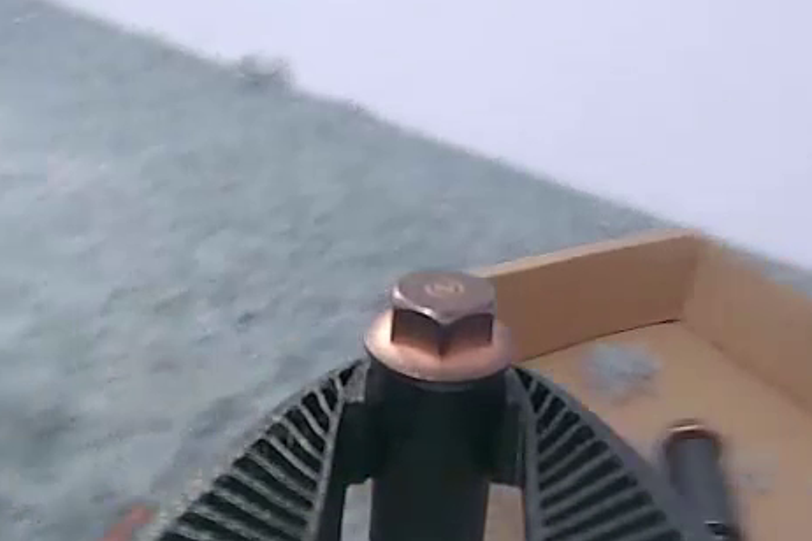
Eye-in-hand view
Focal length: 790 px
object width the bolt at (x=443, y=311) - 1.4cm
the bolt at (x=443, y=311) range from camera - 10.6cm
